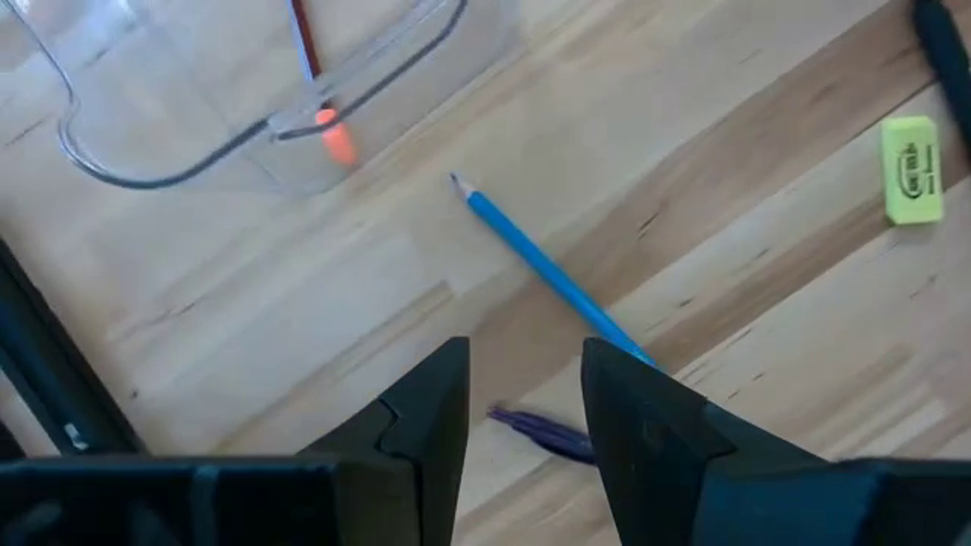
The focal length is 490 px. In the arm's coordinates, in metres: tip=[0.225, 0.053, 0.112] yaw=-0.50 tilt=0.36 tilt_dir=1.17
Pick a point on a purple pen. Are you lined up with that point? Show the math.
Purple pen: pixel (540, 433)
Going straight down, the gripper lands at: (521, 318)
Error right in the picture ~ 0.010 m
Error up in the picture ~ -0.056 m
Picture right, in the arm's axes = (cos(yaw), sin(yaw)) = (cos(-0.50), sin(-0.50)) = (0.878, -0.479)
Picture up, in the arm's axes = (-sin(yaw), cos(yaw)) = (0.479, 0.878)
Move = error right * picture right + error up * picture up = 0.010 * (0.878, -0.479) + (-0.056) * (0.479, 0.878) = (-0.018, -0.054) m
Goal = tip + move = (0.225, 0.053) + (-0.018, -0.054) = (0.207, -0.001) m
Length of the move = sqrt((-0.018)**2 + (-0.054)**2) = 0.057 m
Lined up (within 0.02 m)? 0.057 >= 0.02, so no
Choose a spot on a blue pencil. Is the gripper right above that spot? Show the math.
Blue pencil: pixel (548, 273)
Going straight down, the gripper lands at: (521, 318)
Error right in the picture ~ 0.014 m
Error up in the picture ~ 0.021 m
Picture right, in the arm's axes = (cos(yaw), sin(yaw)) = (cos(-0.50), sin(-0.50)) = (0.878, -0.479)
Picture up, in the arm's axes = (-sin(yaw), cos(yaw)) = (0.479, 0.878)
Move = error right * picture right + error up * picture up = 0.014 * (0.878, -0.479) + 0.021 * (0.479, 0.878) = (0.022, 0.012) m
Goal = tip + move = (0.225, 0.053) + (0.022, 0.012) = (0.247, 0.065) m
Length of the move = sqrt(0.022**2 + 0.012**2) = 0.025 m
Lined up (within 0.02 m)? 0.025 >= 0.02, so no
